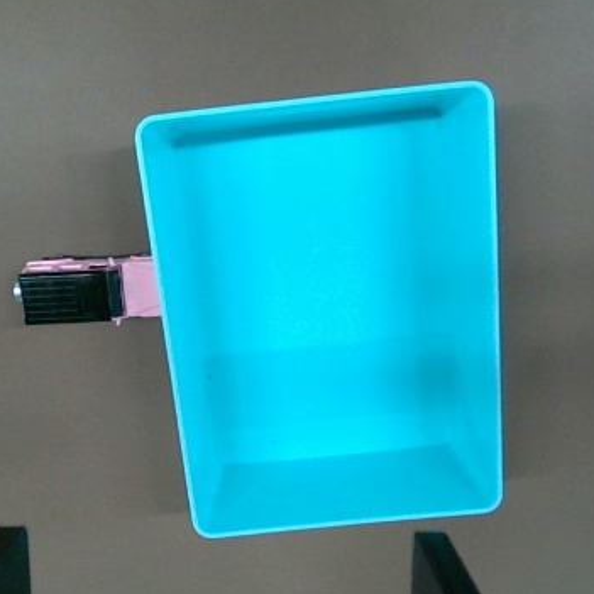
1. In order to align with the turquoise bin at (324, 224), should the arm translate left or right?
right
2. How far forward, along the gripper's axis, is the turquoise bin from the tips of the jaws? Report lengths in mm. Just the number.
391
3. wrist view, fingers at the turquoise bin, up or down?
up
